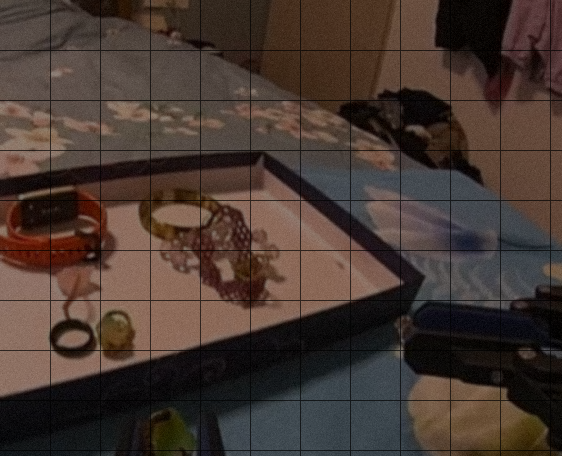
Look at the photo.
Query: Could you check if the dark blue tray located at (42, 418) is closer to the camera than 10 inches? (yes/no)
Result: Yes
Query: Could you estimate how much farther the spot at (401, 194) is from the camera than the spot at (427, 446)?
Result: 10.8 inches
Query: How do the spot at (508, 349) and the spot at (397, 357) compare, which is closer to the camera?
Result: The spot at (508, 349)
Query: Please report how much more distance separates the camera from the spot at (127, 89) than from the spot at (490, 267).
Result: 22.3 inches
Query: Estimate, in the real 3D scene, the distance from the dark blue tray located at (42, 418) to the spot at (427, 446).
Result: 7.2 inches
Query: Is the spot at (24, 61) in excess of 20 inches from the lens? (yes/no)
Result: Yes
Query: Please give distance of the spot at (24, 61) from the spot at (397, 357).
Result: 49.9 inches
